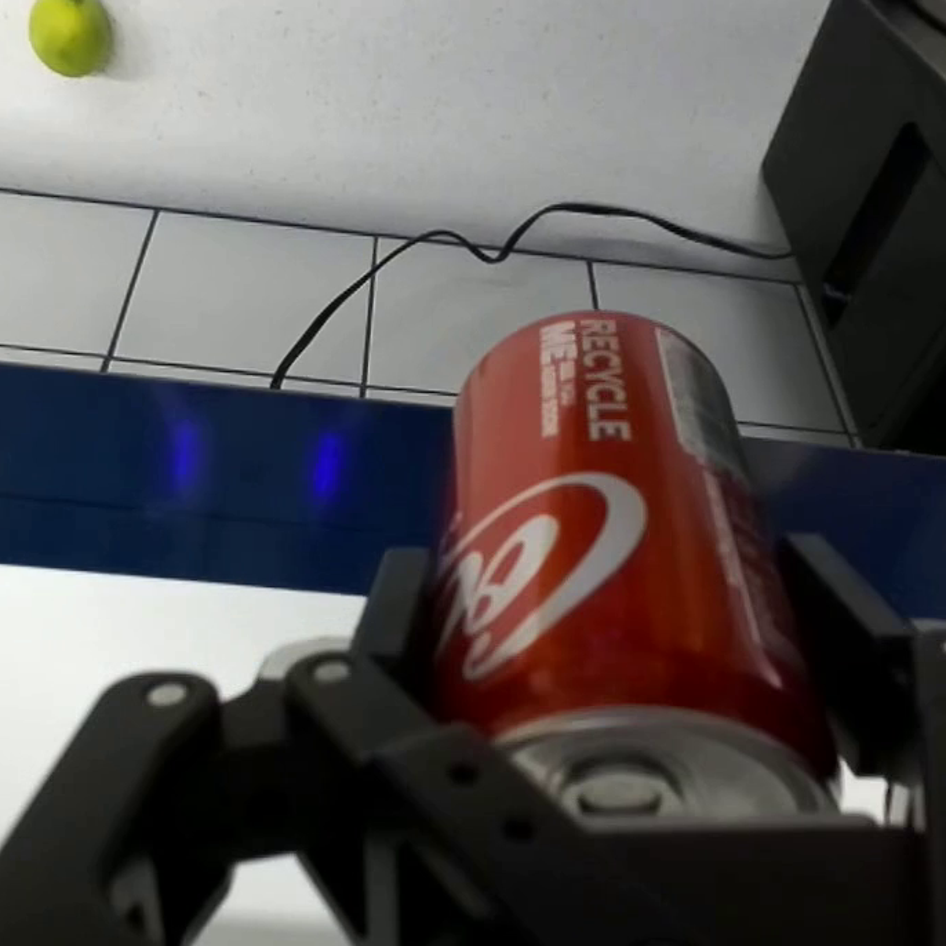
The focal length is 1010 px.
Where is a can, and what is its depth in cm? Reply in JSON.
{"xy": [618, 663], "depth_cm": 12.5}
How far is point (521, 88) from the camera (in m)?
0.830
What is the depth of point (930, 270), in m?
0.596
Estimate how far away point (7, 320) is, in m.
0.805
